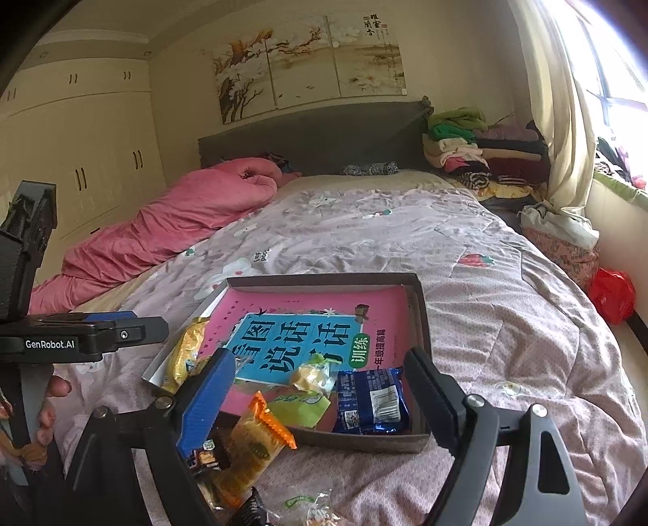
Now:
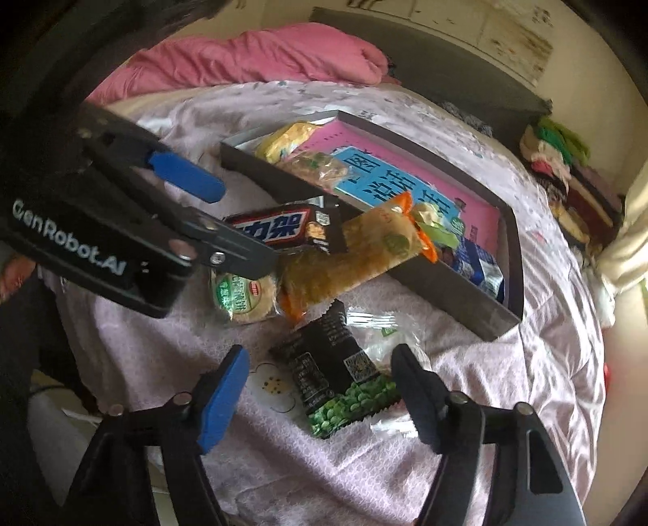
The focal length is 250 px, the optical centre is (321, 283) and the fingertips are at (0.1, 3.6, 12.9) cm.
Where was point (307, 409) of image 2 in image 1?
out of view
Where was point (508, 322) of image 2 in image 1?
[417, 441]
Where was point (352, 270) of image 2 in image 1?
[243, 474]
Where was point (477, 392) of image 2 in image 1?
[408, 510]
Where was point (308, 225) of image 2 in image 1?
[199, 456]
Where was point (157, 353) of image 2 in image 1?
out of view
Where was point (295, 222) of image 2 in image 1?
[192, 455]
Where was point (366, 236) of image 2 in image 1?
[240, 448]
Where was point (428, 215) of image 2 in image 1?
[303, 381]
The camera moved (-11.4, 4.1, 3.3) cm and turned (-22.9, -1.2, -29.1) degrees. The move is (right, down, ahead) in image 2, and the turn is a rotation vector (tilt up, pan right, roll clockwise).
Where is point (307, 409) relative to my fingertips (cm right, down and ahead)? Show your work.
Same point in image 1: out of view, so can't triangulate
Depth: about 11.2 cm
Right of the camera: about -0.7 cm
Down from the camera: about 6.2 cm
From the fingertips = (right, down, depth) - fingertips = (-0.7, 6.2, 11.2) - (0.1, 3.6, 12.9) = (-0.8, 2.6, -1.7) cm
If I closed now, would that point be between the fingertips? no
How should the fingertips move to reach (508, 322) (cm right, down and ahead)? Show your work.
Same point in image 1: (417, 441)
Lens distortion: too large to triangulate
Depth: about 14.4 cm
Right of the camera: about 13.8 cm
Down from the camera: about 2.9 cm
From the fingertips = (right, down, depth) - fingertips = (13.8, 2.9, 14.4) - (0.1, 3.6, 12.9) = (13.7, -0.7, 1.5) cm
If I closed now, would that point be between the fingertips? no
